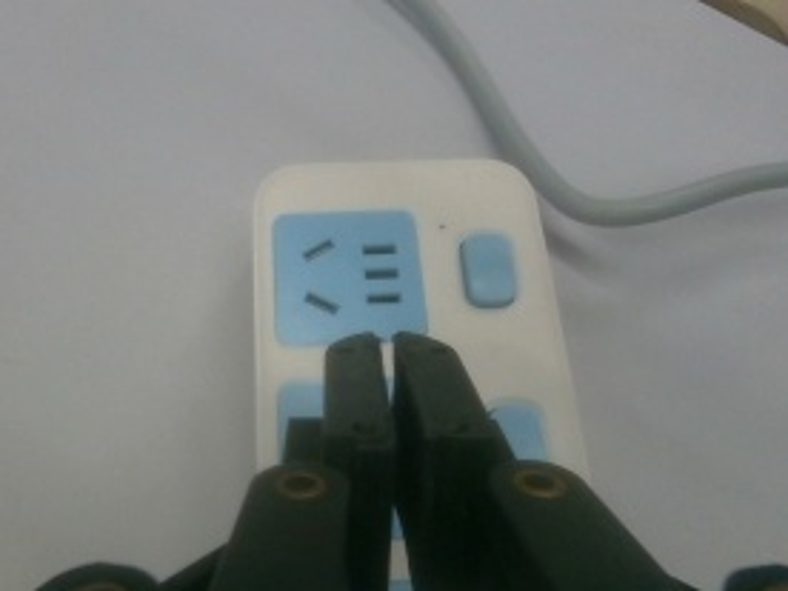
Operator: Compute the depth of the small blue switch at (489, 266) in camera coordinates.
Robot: 14.8cm
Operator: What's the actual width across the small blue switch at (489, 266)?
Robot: 1.2cm
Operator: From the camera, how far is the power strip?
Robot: 14.9cm
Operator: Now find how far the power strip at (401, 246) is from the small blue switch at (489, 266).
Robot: 2.2cm
